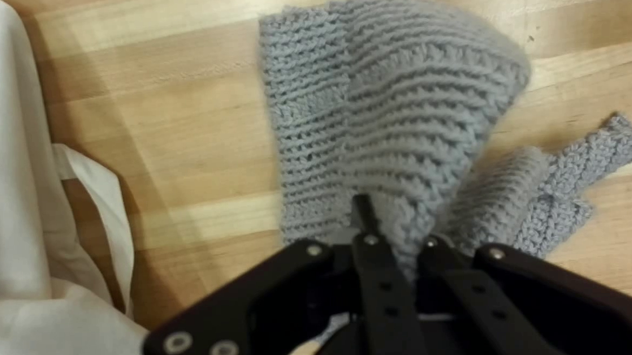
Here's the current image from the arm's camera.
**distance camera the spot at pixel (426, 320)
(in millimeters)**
~95 millimeters

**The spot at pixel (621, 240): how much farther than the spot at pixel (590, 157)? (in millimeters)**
~38 millimeters

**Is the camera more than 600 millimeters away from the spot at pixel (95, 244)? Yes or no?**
no

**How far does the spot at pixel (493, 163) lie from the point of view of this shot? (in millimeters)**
~248 millimeters

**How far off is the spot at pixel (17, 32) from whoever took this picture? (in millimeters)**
~226 millimeters

